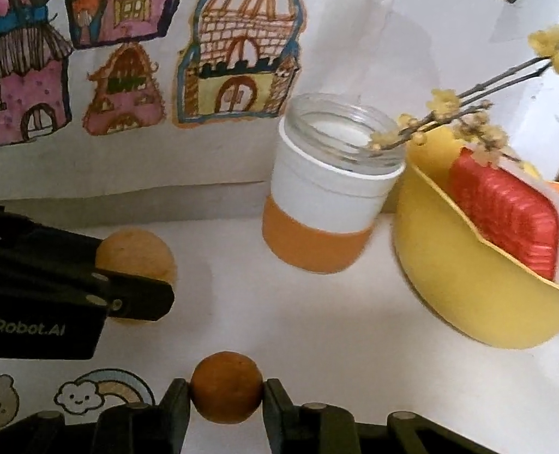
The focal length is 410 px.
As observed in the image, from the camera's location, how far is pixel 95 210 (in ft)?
0.88

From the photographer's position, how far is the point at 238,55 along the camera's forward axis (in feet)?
0.78

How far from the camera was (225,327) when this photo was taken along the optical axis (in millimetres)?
239

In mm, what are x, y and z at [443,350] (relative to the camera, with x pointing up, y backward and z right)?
(-83, -266, 120)

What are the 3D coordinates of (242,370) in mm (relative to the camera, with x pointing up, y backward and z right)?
(-49, -134, -12)

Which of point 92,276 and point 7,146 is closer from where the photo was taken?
point 92,276

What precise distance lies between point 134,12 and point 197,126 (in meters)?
0.09

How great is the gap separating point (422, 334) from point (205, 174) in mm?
191

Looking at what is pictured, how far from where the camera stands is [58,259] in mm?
177

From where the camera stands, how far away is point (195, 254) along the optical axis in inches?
10.97

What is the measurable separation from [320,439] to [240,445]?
0.13 m

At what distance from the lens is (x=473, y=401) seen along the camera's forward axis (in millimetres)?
237

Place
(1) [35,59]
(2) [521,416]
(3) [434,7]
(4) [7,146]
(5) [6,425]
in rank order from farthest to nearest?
(3) [434,7], (2) [521,416], (4) [7,146], (1) [35,59], (5) [6,425]

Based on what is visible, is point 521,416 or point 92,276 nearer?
point 92,276

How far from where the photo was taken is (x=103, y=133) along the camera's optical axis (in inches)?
8.91

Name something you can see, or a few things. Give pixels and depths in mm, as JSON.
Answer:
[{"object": "flowering twig", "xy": [444, 104], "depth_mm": 218}, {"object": "yellow bowl", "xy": [455, 264], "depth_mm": 240}, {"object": "small round orange fruit", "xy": [226, 395], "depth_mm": 128}]

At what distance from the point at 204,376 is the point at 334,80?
0.732 feet

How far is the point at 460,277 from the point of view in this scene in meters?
0.24
